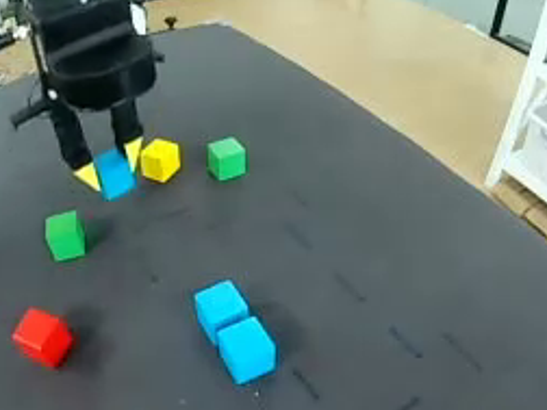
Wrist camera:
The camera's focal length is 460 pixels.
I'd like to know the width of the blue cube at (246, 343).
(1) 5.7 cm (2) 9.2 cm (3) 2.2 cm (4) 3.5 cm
(4)
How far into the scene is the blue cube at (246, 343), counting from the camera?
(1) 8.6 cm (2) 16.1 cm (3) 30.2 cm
(3)
